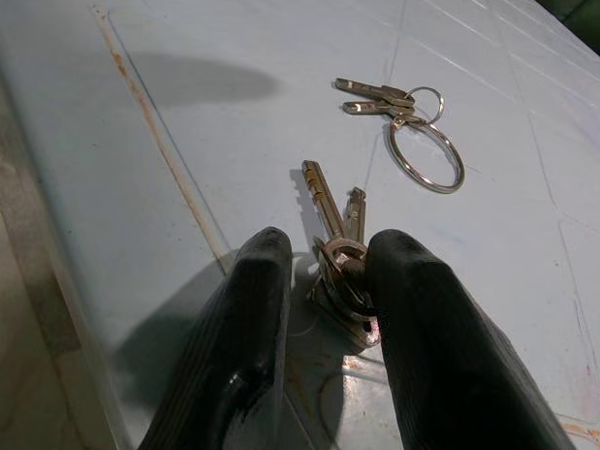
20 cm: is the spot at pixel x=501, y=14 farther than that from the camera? Yes.
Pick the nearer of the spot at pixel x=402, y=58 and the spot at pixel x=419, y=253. The spot at pixel x=419, y=253.
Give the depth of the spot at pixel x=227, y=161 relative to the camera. 13.5 cm.
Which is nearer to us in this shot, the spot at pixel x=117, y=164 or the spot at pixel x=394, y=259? The spot at pixel x=394, y=259.
